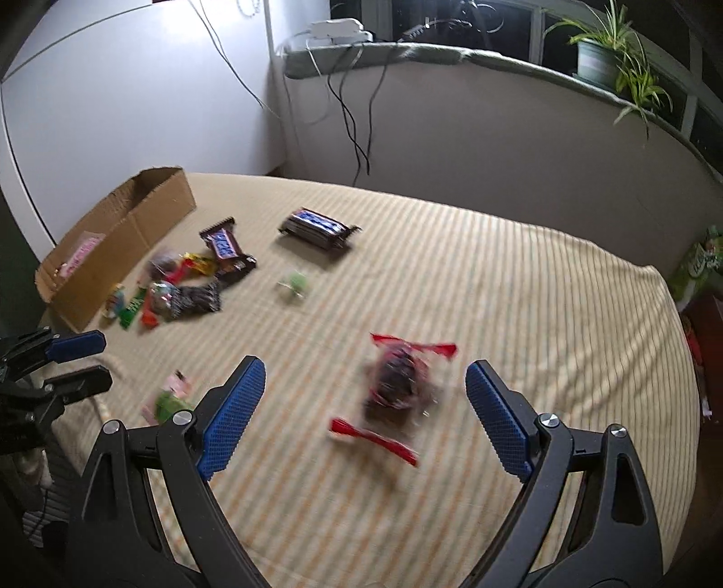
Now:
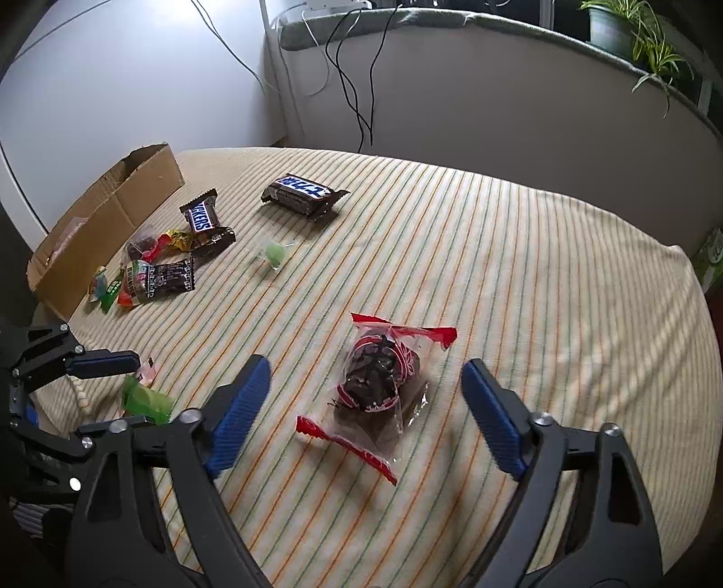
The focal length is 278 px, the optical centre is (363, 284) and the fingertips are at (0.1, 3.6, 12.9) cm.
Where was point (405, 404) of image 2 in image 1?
[419, 404]
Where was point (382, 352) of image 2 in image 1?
[403, 362]
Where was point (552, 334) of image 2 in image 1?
[534, 348]
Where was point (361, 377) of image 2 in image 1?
[387, 382]
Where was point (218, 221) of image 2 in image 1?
[240, 249]
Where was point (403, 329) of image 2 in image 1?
[415, 346]
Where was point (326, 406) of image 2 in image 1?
[356, 409]
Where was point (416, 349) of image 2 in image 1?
[426, 361]
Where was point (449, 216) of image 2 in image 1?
[446, 250]
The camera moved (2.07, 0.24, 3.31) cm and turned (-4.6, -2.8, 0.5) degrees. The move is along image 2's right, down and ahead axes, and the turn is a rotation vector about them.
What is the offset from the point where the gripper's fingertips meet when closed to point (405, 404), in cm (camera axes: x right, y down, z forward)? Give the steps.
Match in image 1: (419, 404)
Lens distortion: too large to triangulate
Depth by eye ~ 11.5 cm
Right of the camera ~ 1.9 cm
Down from the camera ~ 5.3 cm
From the fingertips = (right, down, depth) - fingertips = (1.9, 5.3, 11.5) - (0.1, 3.6, 12.9) = (1.8, 1.7, -1.4) cm
Between the fingers? maybe
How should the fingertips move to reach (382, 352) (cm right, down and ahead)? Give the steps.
Match in image 1: (403, 362)
Lens distortion: small
Without the rotation = (403, 362) rotated by (4.6, 2.8, -0.5) degrees = (417, 339)
Disparity in x = 417 - 382 = 35 px
Pixels from centre = 417 - 363 = 54 px
Depth = (focal length * move right - pixels from centre * move ahead) / disparity = (278 * 2.07 - 54 * 3.31) / 35 = (575.46 - 178.74) / 35 = 396.72 / 35 = 11.3 cm
Right of the camera = (x - centre x) * depth / focal length = (382 - 363) * 11.3 / 278 = 0.8 cm
Down from the camera = (y - centre y) * depth / focal length = (352 - 284) * 11.3 / 278 = 2.8 cm
From the fingertips = (right, down, depth) - fingertips = (0.8, 2.8, 11.3) - (0.1, 3.6, 12.9) = (0.7, -0.8, -1.6) cm
Between the fingers? maybe
